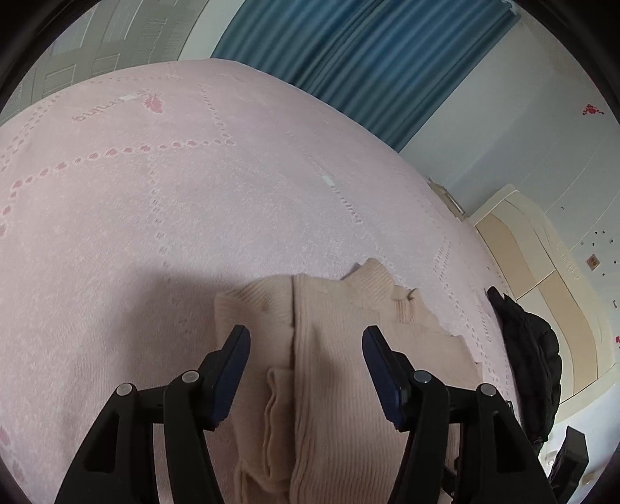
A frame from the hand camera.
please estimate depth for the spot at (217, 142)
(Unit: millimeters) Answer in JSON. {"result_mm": 320}
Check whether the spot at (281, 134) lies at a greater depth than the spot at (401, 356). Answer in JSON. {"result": true}
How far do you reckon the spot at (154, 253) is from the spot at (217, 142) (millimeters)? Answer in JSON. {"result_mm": 239}
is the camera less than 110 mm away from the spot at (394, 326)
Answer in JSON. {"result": false}
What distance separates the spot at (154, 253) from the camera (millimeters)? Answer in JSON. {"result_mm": 171}
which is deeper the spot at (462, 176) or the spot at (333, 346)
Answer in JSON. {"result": "spot at (462, 176)"}
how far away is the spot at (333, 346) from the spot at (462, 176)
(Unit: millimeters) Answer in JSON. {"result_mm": 2624}
